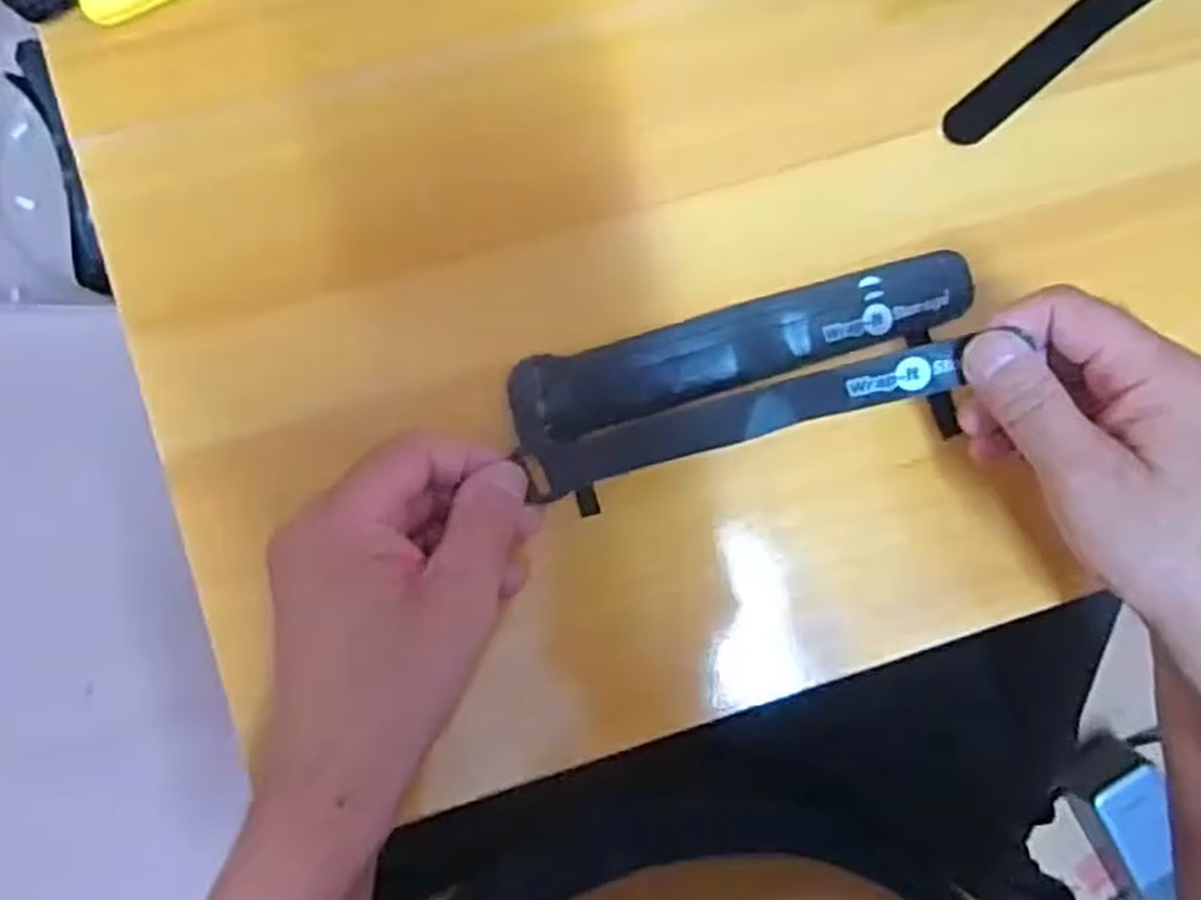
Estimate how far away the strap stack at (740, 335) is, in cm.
38.2
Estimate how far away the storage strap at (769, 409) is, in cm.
35.1
